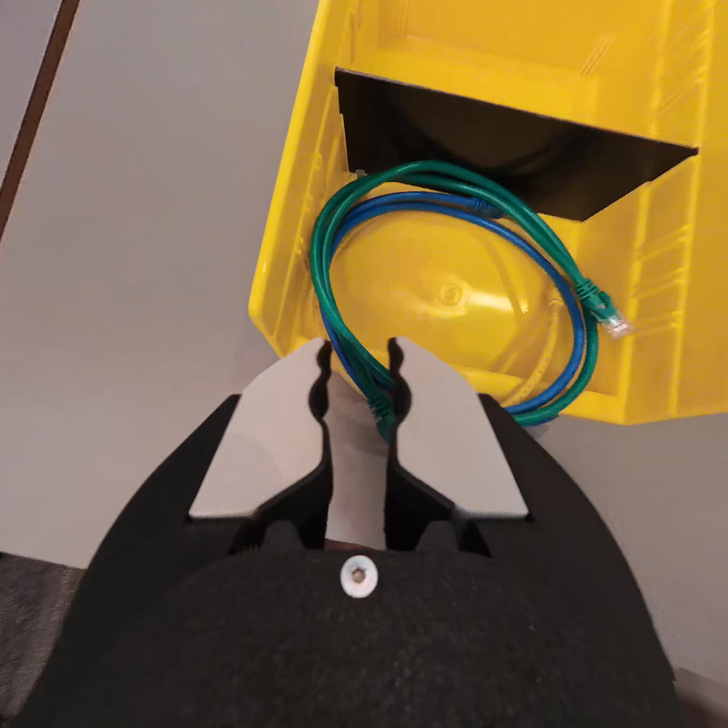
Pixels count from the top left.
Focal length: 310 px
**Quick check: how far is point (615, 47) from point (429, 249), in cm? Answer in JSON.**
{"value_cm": 20.6}

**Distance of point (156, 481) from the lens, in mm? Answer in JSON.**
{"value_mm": 68}

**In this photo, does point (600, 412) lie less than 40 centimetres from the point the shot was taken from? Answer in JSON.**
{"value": true}

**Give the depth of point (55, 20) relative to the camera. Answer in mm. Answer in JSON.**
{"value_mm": 256}

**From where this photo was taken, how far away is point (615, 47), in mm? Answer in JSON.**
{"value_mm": 230}

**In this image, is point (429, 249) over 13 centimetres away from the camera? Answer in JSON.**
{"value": true}

